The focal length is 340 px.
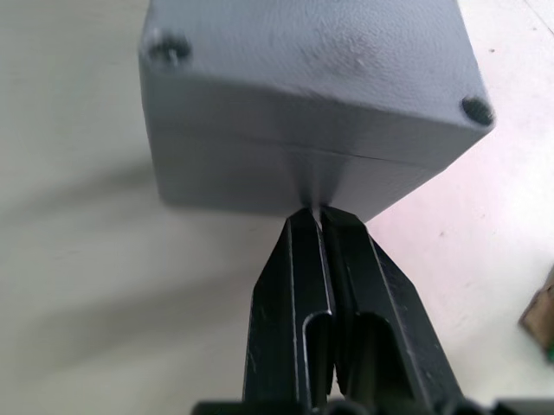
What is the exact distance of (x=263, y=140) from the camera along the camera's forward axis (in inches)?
2.72

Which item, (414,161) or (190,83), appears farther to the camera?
(414,161)

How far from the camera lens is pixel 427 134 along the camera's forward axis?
0.230ft

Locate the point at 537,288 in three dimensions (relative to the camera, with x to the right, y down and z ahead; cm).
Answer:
(10.4, 3.4, 13.4)

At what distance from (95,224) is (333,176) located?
0.235 ft

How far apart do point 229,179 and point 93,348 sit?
0.194 feet

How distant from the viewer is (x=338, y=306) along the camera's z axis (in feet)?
0.210

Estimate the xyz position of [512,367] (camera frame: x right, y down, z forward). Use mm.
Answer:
(83, 57, 117)

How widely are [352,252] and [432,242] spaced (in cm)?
7.0

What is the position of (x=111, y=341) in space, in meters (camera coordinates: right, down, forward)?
(-0.045, 0.038, 0.092)

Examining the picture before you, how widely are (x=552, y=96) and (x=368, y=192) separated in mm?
175

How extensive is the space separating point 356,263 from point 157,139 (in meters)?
0.048

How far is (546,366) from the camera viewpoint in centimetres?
12.1

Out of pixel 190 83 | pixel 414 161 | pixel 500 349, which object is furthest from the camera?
pixel 500 349

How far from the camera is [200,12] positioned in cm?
6.0

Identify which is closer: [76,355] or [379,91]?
[379,91]

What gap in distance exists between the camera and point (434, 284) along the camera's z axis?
0.402 feet

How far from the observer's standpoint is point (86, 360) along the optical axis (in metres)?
0.089

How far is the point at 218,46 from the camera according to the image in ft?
0.190

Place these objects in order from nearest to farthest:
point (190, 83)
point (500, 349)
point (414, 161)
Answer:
point (190, 83) → point (414, 161) → point (500, 349)

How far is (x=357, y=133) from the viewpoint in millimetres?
68

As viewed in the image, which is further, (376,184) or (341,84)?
(376,184)

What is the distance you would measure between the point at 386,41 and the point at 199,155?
4.6 centimetres
